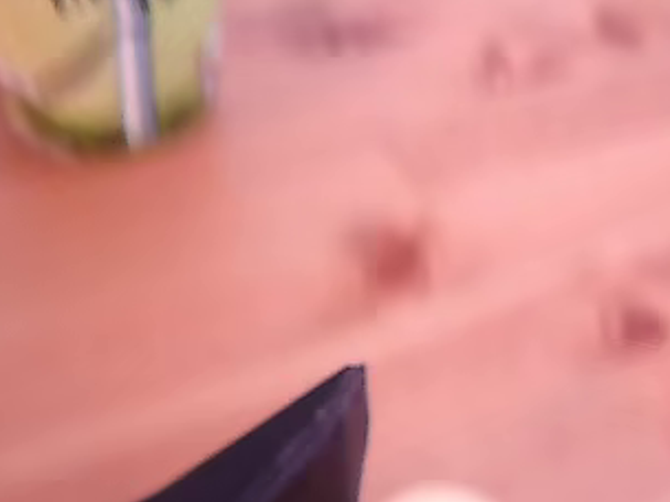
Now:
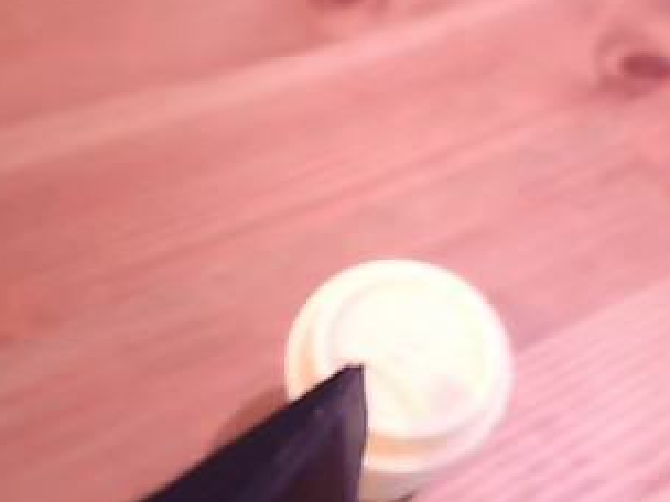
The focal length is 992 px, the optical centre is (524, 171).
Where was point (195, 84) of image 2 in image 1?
[277, 361]
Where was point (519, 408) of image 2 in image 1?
out of view
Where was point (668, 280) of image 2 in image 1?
out of view
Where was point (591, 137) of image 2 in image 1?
[597, 390]
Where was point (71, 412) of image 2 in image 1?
out of view
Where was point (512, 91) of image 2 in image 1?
[530, 354]
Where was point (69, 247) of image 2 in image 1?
hidden
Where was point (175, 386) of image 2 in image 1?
out of view
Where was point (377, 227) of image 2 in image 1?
[422, 473]
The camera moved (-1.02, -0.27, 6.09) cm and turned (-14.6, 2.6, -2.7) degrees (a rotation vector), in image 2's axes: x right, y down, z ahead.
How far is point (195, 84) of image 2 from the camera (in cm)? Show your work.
Same point in image 1: (277, 361)
Lens distortion: small
Without the rotation = (277, 361) rotated by (14.6, -2.6, 2.7) degrees = (230, 94)
Shift in x = 230 - 195 = 35 px
Pixels from centre = 230 - 524 = -294 px
Depth = (focal length × move right - pixels from centre × move ahead) / shift = (992 × (-1.02) - (-294) × 6.09) / 35 = (-1011.84 - (-1790.46)) / 35 = 778.62 / 35 = 22.2 cm
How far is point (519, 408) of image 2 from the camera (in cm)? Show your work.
Same point in image 1: out of view, so can't triangulate
Estimated depth ≈ 20.6 cm
